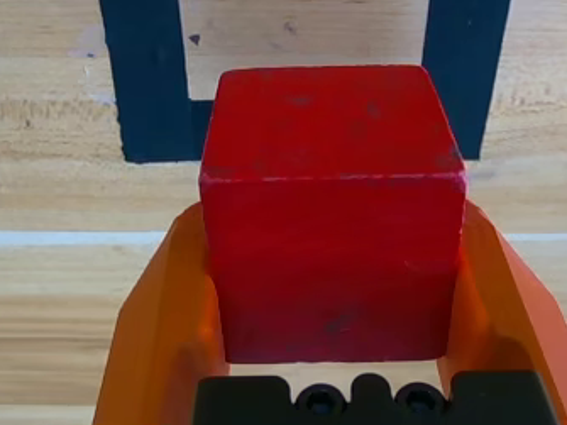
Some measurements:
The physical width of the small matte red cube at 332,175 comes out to 4 cm.
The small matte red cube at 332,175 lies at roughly 10 cm from the camera.
